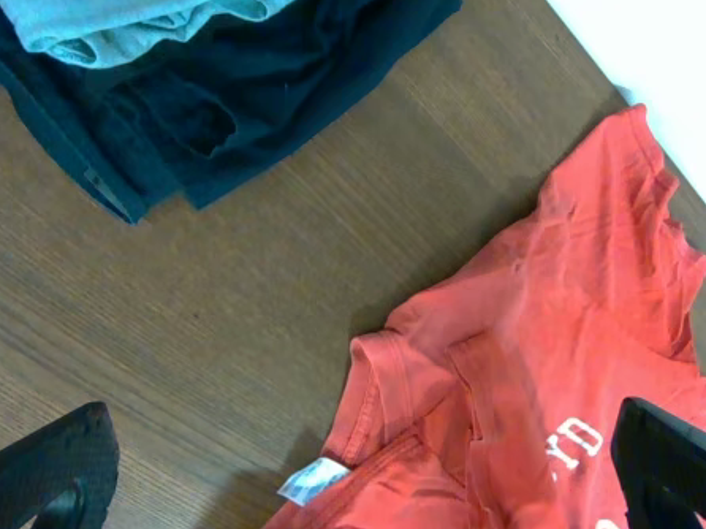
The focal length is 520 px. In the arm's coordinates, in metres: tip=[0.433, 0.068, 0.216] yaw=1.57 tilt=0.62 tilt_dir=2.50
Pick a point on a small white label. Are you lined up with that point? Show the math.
Small white label: pixel (309, 482)
Where the gripper would land if lowered straight down: (215, 314)
Offset right in the image ≈ 0.057 m
Offset up in the image ≈ -0.105 m
Image right, in the arm's axes = (cos(yaw), sin(yaw)) = (cos(1.57), sin(1.57)) = (0.001, 1.000)
Image up, in the arm's axes = (-sin(yaw), cos(yaw)) = (-1.000, 0.001)
Move = offset right · image right + offset up · image up = 0.057 · (0.001, 1.000) + (-0.105) · (-1.000, 0.001) = (0.105, 0.057) m
Goal = tip + move = (0.433, 0.068) + (0.105, 0.057) = (0.538, 0.125) m
Distance to move = √(0.105² + 0.057²) = 0.119 m
Lined up (within 0.02 m)? 0.119 ≥ 0.02, so no
